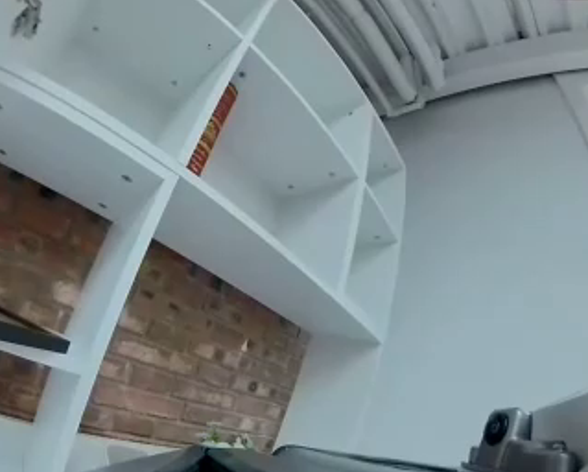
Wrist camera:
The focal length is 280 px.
Question: If you measured straight from the point at (367, 233) to the point at (419, 330) with a ruler, what would you get in millimeters?
Answer: 499

Question: I want to know how far the point at (410, 255) is from the camera. Give it in millimeters.
Answer: 1344

Question: the depth at the point at (419, 330) in millimeters?
Answer: 1125

Question: What's farther from the viewpoint: the point at (135, 325) or the point at (242, 104)?
Answer: point at (242, 104)

